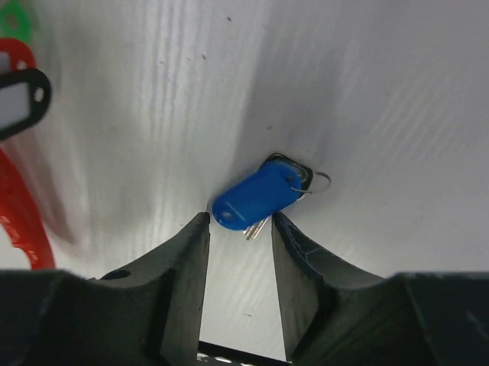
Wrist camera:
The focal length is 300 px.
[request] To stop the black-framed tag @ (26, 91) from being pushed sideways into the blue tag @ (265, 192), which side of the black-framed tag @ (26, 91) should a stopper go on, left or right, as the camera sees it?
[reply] right
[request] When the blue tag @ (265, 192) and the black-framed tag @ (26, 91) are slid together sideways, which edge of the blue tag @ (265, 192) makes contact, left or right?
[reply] left
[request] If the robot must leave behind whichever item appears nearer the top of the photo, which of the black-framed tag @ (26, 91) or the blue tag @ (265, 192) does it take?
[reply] the blue tag
